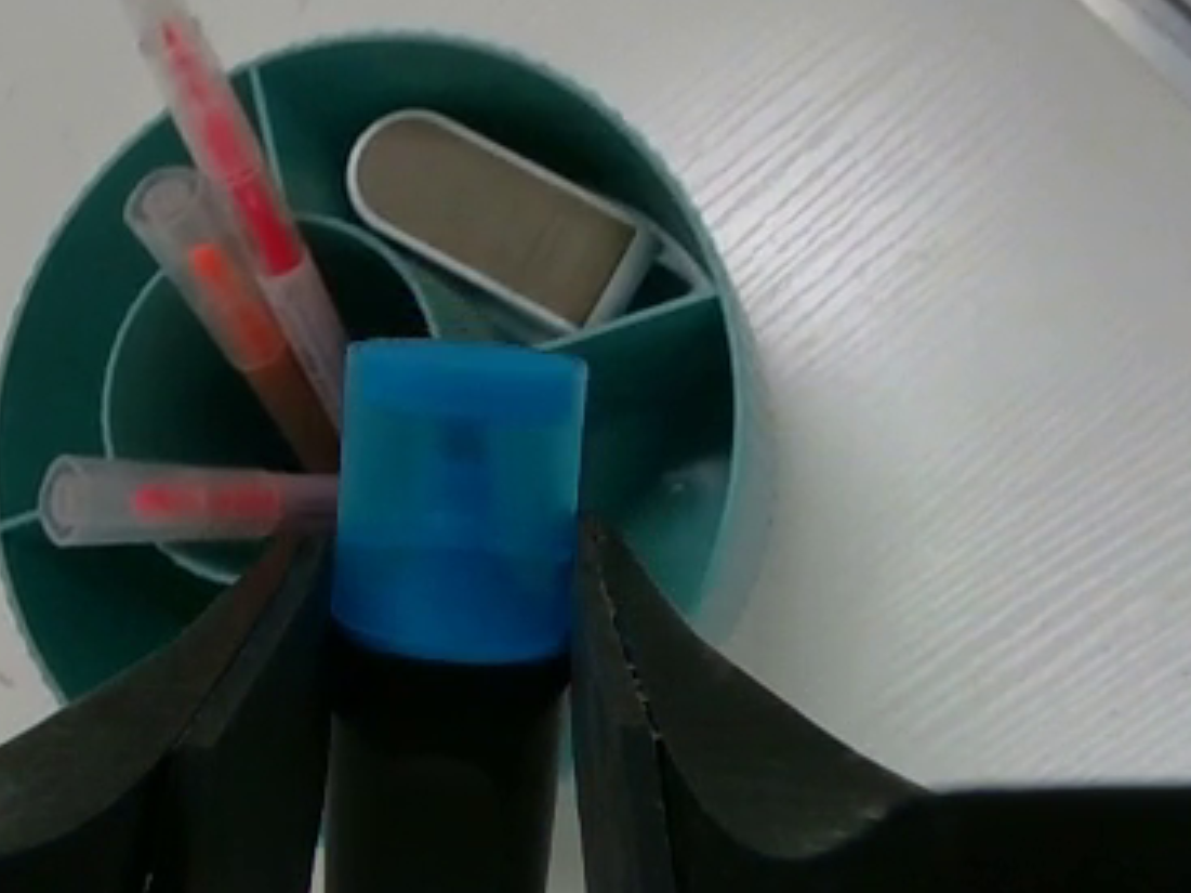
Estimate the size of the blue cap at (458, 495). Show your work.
Real size ≈ 3.2 cm
Edges: (448, 662), (468, 344)
Size in the image = √((468 - 448)² + (662 - 344)²) = 319 px
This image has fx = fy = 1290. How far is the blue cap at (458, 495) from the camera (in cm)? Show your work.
Distance from the camera = focal length · real size / size in the image = 1290 · 3.2 / 319 = 12.9 cm
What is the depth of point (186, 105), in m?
0.185
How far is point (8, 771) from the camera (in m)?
0.081
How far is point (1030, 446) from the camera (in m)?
0.282
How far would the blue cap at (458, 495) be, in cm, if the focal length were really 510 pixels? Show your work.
Distance from the camera = focal length · real size / size in the image = 510 · 3.2 / 319 = 5.1 cm
